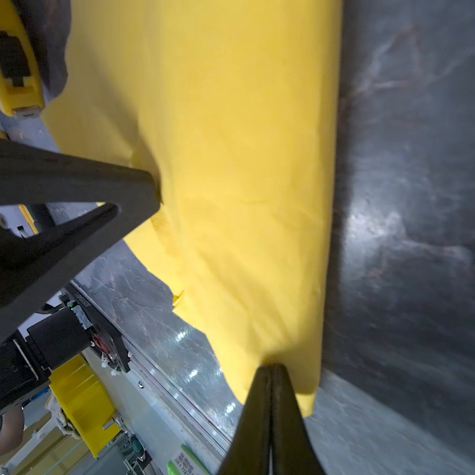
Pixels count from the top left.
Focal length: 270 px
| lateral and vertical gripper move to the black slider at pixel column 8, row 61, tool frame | 126 millimetres to the left, 97 millimetres up |
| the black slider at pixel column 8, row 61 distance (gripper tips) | 183 millimetres |
